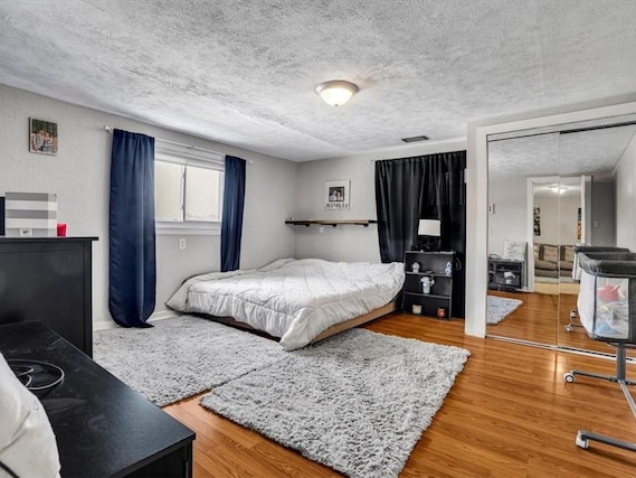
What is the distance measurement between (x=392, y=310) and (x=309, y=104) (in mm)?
2789

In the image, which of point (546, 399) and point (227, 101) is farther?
point (227, 101)

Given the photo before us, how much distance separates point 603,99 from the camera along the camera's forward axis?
9.54ft

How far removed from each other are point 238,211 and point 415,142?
2544 mm

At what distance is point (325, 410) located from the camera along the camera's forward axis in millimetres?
2031

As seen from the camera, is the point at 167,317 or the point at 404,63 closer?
the point at 404,63

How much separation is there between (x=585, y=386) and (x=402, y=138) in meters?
3.09

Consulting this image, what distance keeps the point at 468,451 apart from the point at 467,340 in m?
1.89

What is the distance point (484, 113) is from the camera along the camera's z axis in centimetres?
336

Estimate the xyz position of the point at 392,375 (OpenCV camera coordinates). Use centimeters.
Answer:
(55, 99, 252)

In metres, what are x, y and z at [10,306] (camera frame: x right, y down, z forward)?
(-1.31, 0.29, 1.54)

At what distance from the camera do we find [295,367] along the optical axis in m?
2.66

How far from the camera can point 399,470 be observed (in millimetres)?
1535

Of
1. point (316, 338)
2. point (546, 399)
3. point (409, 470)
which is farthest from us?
point (316, 338)

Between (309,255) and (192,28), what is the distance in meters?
4.10

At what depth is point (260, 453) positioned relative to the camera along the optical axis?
169 cm

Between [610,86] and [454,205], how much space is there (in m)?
1.94

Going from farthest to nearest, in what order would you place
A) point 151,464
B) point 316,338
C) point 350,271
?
1. point 350,271
2. point 316,338
3. point 151,464

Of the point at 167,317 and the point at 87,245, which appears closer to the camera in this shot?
the point at 87,245

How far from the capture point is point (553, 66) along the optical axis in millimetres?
2388

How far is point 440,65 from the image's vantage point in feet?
7.93

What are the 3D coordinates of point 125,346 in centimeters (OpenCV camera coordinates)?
(-168, 94, 312)

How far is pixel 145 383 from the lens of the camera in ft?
7.86
